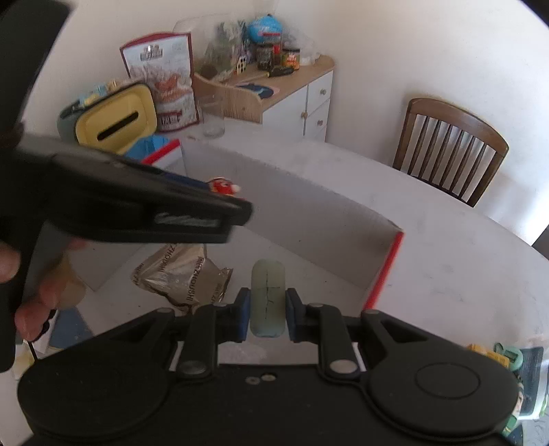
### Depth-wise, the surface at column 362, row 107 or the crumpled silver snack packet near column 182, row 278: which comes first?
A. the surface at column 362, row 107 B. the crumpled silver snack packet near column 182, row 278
B

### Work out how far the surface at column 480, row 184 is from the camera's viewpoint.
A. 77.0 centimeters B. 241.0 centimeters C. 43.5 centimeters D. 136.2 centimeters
A

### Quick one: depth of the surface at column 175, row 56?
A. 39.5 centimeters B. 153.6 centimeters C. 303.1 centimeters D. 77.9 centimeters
A

